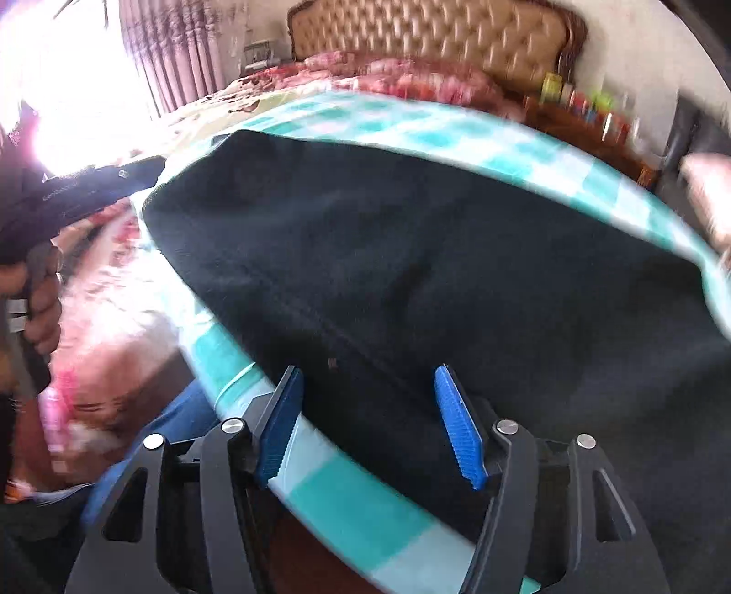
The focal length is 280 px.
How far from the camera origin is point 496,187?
203 millimetres

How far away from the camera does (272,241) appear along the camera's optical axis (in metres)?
0.180

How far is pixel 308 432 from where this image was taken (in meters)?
0.120

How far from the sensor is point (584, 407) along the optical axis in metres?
0.106

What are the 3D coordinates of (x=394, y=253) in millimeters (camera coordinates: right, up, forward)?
(16, 29, 164)

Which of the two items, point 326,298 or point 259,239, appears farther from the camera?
point 259,239

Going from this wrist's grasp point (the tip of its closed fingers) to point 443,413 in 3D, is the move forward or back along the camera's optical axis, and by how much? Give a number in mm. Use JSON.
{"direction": "back", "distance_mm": 27}

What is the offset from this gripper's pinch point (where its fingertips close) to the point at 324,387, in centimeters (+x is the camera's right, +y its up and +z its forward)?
(-2.1, -0.2, -0.4)

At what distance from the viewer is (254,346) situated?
0.466ft

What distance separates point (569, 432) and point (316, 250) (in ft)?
0.579

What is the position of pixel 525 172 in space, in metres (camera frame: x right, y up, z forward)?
(0.192, 0.158, 0.278)

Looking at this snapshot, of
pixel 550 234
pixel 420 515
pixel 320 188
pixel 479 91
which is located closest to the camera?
pixel 420 515

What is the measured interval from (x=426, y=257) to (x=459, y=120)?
41.2 cm

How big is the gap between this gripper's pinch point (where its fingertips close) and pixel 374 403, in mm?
13

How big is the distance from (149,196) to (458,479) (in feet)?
1.188

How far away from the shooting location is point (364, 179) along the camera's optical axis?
0.704 ft

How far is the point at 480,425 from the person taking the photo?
0.077 meters

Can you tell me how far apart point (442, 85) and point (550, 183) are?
77.0 centimetres

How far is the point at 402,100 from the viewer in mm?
516

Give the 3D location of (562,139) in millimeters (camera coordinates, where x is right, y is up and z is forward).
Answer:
(691, 583, 697)

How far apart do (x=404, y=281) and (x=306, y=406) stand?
8.2 centimetres

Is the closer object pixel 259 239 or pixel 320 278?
pixel 320 278

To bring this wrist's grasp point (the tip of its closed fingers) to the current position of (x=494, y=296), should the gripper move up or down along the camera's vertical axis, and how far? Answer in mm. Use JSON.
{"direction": "up", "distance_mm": 40}

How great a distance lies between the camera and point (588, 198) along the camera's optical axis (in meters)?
0.250

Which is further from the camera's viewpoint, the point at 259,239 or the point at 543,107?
the point at 543,107

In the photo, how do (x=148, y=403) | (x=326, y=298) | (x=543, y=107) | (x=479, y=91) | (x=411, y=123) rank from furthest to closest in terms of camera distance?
(x=479, y=91)
(x=543, y=107)
(x=411, y=123)
(x=148, y=403)
(x=326, y=298)

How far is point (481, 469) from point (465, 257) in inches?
4.97
